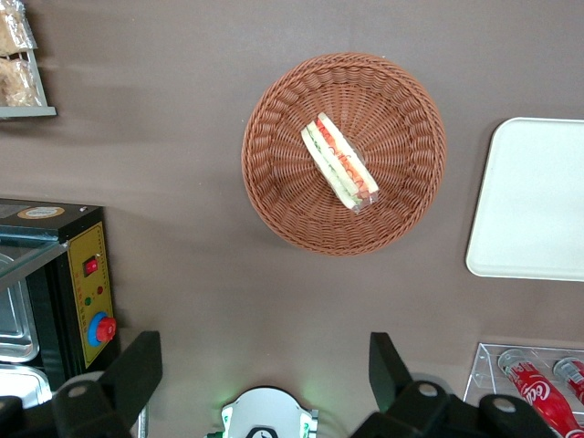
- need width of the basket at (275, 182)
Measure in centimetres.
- about 29.1 cm
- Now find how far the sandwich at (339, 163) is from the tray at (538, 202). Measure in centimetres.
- about 35.4 cm
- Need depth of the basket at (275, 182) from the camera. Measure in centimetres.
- about 56.8 cm
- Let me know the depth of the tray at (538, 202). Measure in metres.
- about 0.573 m
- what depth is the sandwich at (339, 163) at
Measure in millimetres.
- about 476 mm
